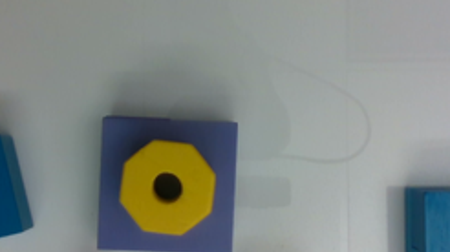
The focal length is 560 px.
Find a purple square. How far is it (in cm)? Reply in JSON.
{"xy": [216, 147], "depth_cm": 33.1}
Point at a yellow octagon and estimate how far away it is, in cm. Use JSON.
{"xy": [167, 189], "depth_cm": 32.1}
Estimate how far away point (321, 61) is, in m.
0.36
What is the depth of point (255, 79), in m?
0.36
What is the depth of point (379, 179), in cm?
35.9
